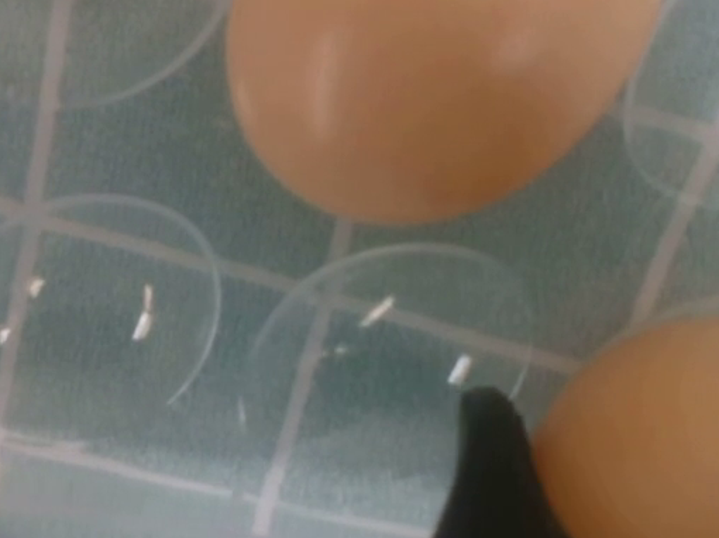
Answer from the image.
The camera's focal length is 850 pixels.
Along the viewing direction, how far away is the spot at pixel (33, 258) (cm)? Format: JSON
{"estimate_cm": 14.0}
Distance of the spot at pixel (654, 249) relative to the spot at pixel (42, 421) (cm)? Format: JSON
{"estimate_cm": 10.6}
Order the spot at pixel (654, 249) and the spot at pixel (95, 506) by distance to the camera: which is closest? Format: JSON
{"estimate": "spot at pixel (654, 249)"}
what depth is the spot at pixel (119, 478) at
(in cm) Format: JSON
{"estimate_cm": 15.1}
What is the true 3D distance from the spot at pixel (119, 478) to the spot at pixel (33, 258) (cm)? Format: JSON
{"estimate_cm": 4.2}
